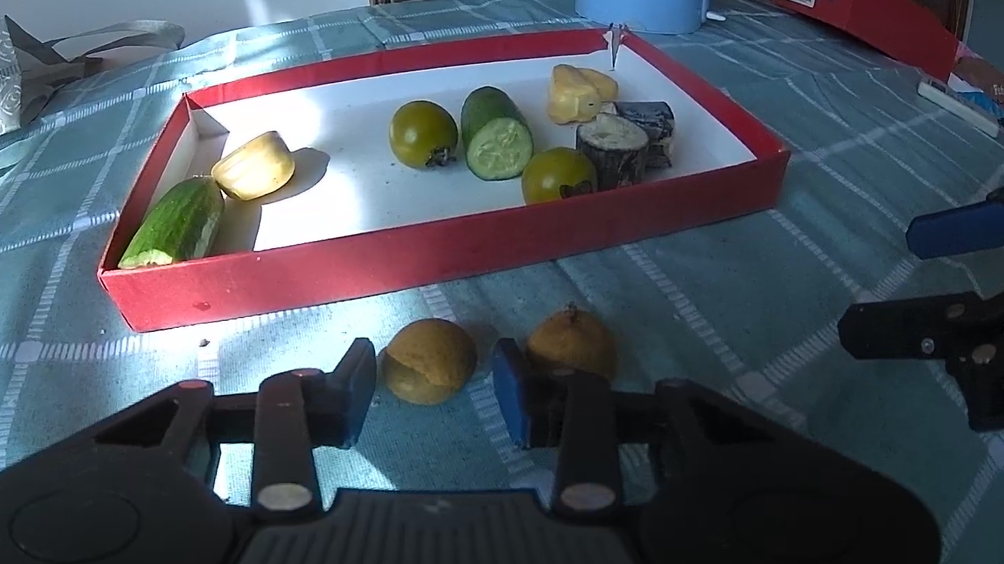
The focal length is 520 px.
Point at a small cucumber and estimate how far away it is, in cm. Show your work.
Position in the image: (497, 138)
Edge pixels: (463, 138), (528, 127)
Apparent size = √((528 − 463)² + (138 − 127)²) = 66 px
True size ≈ 3.3 cm
Depth = focal length × true size ÷ apparent size = 520 × 3.3 ÷ 66 = 26.0 cm
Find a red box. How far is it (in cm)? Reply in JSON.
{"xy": [401, 244], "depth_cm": 18.3}
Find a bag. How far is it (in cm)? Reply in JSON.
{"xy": [4, 82], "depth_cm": 36.5}
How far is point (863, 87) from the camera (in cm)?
37.3
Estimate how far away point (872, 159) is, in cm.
26.7
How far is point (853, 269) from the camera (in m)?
0.187
